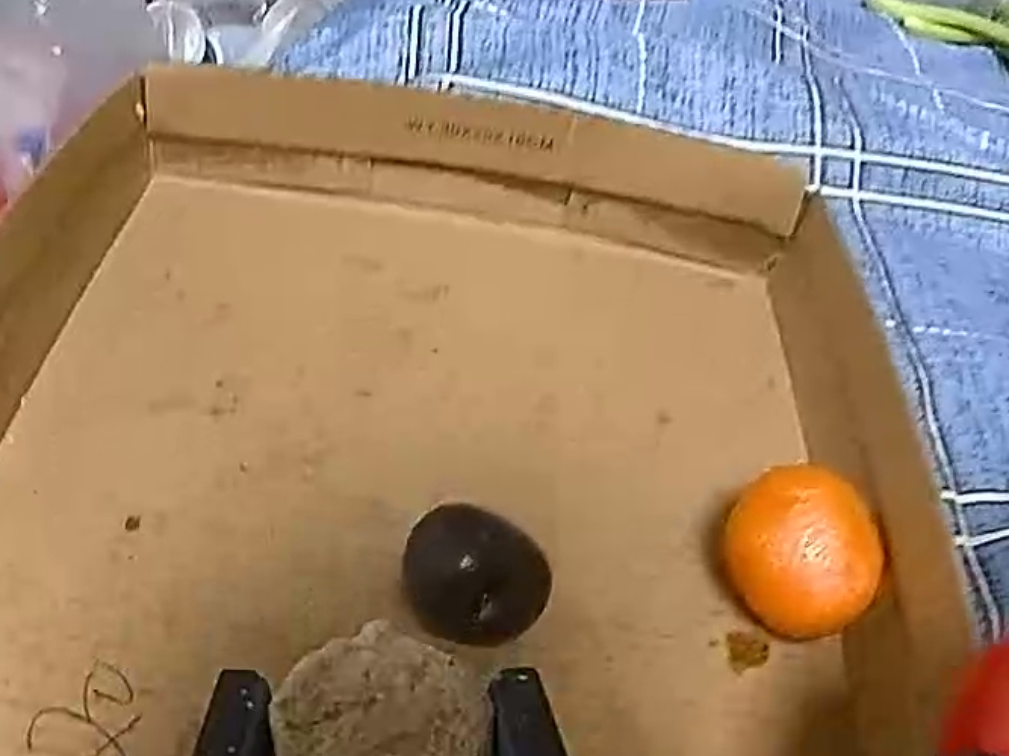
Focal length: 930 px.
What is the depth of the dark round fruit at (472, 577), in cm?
16.9
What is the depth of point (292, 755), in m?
0.102
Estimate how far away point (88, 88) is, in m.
0.608
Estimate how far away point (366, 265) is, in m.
0.249
